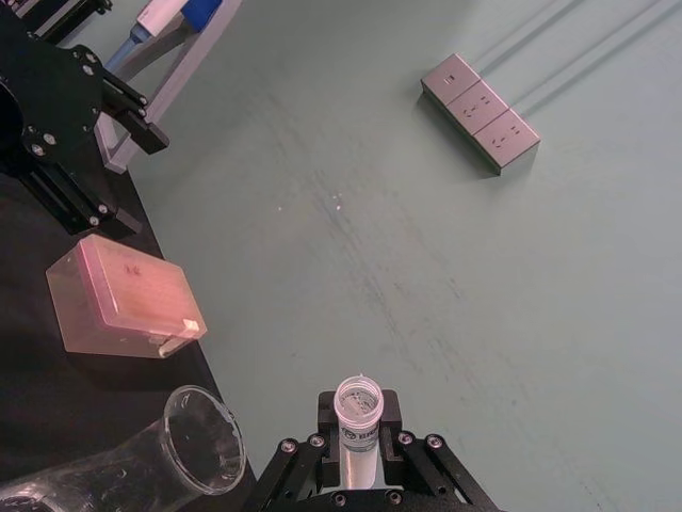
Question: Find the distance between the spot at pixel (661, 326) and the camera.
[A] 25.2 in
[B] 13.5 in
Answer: A

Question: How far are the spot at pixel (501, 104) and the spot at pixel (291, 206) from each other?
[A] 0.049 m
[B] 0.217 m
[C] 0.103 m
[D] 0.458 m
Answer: D

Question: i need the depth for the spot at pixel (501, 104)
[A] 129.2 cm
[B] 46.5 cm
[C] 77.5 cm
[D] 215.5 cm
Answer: C

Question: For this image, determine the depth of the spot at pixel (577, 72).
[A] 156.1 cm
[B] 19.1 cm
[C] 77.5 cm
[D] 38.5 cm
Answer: C

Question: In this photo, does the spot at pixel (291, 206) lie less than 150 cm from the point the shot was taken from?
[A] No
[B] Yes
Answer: B

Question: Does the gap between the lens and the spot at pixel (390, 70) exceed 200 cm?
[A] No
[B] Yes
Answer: A

